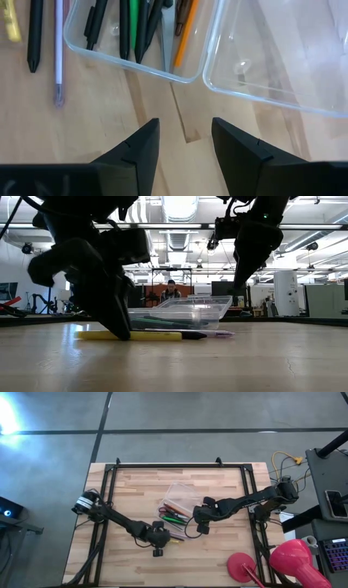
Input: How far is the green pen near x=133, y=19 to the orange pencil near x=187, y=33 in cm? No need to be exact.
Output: Around 6 cm
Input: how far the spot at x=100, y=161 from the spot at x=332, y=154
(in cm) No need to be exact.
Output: Around 28 cm
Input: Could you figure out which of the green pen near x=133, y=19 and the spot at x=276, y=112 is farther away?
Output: The spot at x=276, y=112
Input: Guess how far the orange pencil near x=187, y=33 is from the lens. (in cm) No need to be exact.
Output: Around 20 cm
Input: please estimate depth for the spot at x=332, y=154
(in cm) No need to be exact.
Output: Around 22 cm
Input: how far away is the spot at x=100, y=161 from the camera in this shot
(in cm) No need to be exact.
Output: Around 6 cm
